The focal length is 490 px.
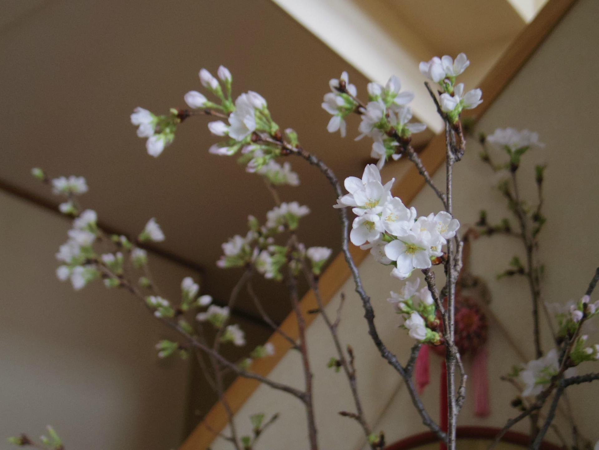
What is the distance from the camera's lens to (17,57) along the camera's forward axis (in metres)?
1.30

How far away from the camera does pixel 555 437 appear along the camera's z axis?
2.89 ft

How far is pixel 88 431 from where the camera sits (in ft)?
6.49

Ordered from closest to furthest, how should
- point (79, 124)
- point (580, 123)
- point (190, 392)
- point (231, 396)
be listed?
point (580, 123), point (231, 396), point (79, 124), point (190, 392)

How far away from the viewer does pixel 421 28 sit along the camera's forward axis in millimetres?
1742

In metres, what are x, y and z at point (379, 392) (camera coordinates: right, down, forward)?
(0.18, 0.38, 1.10)

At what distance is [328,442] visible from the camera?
44.3 inches

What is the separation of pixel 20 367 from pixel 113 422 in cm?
48

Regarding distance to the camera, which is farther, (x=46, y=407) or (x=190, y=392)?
(x=190, y=392)

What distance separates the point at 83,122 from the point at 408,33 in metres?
1.13

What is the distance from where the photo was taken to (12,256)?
6.21 ft

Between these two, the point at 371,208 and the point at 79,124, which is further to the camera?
the point at 79,124

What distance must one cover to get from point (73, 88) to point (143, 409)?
58.2 inches

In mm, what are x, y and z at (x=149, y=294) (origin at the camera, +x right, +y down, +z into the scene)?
(-730, 339, 2383)

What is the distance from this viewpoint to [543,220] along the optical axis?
0.99m

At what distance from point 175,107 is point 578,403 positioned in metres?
1.28

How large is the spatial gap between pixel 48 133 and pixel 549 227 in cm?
148

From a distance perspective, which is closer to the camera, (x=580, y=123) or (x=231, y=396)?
(x=580, y=123)

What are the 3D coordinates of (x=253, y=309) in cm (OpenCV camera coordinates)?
(-29, 53, 307)

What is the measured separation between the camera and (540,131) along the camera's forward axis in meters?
1.06

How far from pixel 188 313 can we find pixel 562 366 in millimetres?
2249

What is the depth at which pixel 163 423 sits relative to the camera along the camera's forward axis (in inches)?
91.0

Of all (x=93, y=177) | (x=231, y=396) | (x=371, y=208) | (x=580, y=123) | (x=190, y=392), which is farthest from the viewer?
(x=190, y=392)
